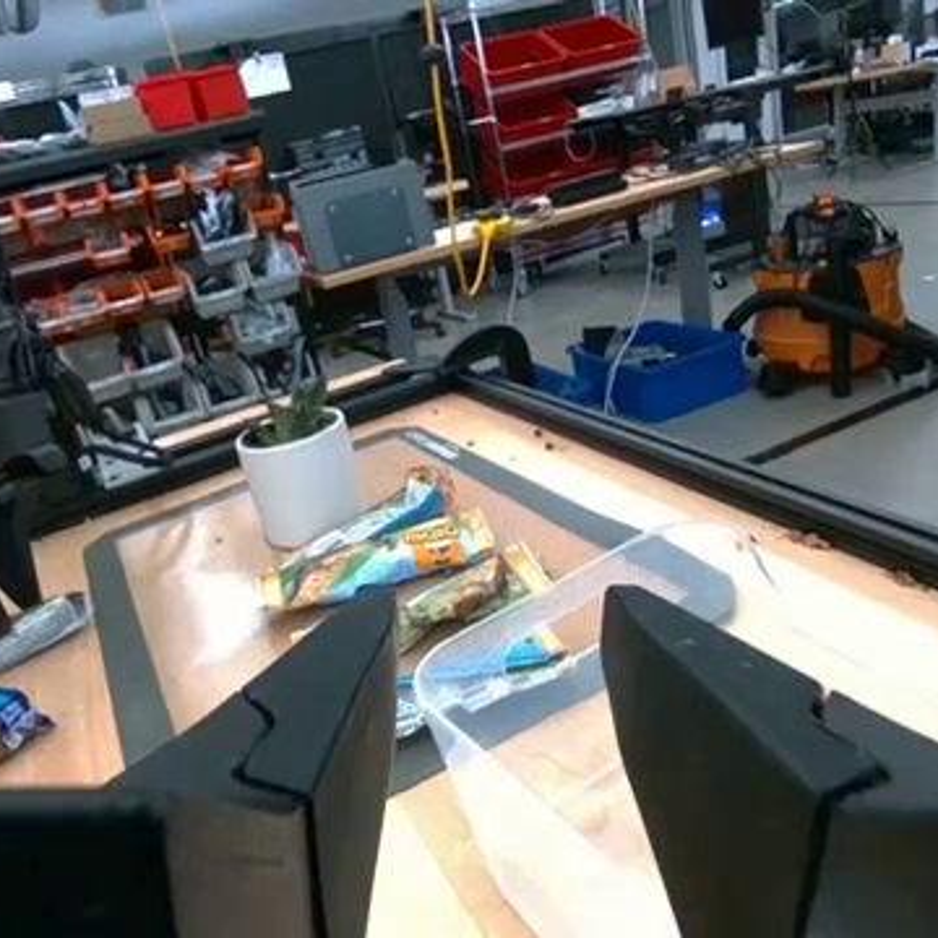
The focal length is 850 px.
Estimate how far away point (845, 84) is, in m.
5.304
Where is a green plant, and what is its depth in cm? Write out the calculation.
Location: (298, 418)
Endpoints: (254, 432), (323, 403)
Size in pixels = sqrt((323 - 254)^2 + (432 - 403)^2) = 75 px
Real size: about 5.2 cm
Depth = focal length * real size / size in pixels = 850 * 5.2 / 75 = 58.9 cm
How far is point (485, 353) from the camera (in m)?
0.817
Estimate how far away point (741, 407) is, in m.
2.745
